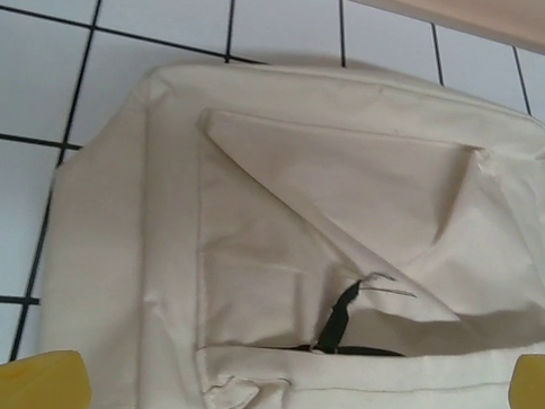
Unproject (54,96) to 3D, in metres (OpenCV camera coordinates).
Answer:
(-0.146, -0.072, 0.305)

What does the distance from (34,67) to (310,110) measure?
18.9cm

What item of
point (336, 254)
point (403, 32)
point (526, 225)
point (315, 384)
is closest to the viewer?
point (315, 384)

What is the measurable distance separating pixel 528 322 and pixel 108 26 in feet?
1.176

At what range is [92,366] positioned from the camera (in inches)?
8.48

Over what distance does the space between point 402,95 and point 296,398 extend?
0.214m

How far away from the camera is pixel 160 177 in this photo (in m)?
0.250

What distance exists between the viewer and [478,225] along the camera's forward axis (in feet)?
0.932

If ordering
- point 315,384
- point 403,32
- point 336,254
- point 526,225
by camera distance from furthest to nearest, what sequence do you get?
point 403,32 > point 526,225 > point 336,254 > point 315,384

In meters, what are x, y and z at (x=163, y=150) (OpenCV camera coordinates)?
(-0.061, -0.030, 0.255)

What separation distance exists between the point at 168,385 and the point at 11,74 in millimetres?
231

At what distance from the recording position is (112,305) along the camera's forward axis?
23.0cm

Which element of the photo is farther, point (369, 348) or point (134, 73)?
point (134, 73)

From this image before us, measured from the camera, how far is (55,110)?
30.1cm

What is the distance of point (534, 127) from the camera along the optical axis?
337mm

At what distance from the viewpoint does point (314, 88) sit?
0.972ft

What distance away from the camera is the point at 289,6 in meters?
0.394

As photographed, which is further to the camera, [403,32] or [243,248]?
[403,32]

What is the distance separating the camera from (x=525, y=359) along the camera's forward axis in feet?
0.284

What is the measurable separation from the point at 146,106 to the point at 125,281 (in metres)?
0.102

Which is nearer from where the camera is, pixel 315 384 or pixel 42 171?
pixel 315 384

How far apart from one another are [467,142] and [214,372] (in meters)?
0.243

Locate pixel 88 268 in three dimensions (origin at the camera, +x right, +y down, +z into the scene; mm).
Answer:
(-97, 34, 238)
